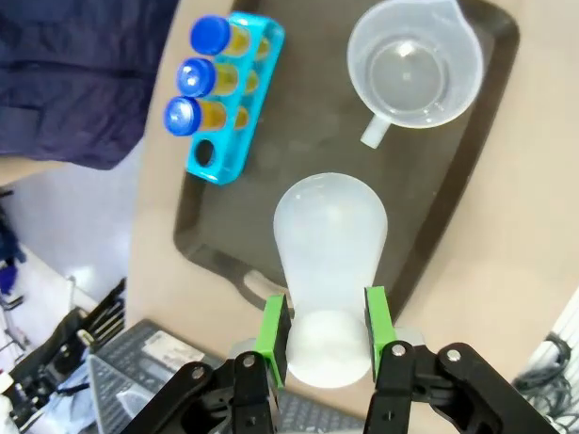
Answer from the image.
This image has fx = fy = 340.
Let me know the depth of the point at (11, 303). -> That's 228.1 cm.
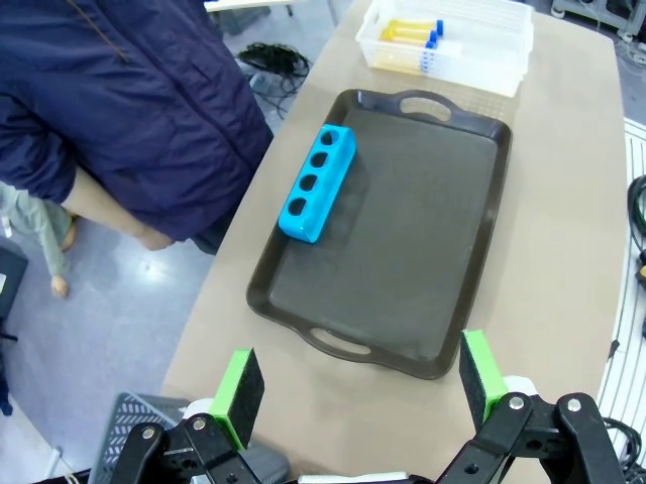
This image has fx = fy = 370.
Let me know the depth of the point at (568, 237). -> That's 44.2 cm.
